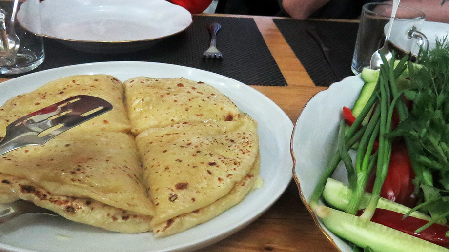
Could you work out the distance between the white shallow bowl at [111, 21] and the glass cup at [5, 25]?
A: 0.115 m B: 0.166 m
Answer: B
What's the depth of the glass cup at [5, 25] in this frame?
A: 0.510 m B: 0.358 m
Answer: A
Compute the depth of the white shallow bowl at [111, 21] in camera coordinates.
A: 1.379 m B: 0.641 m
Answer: B
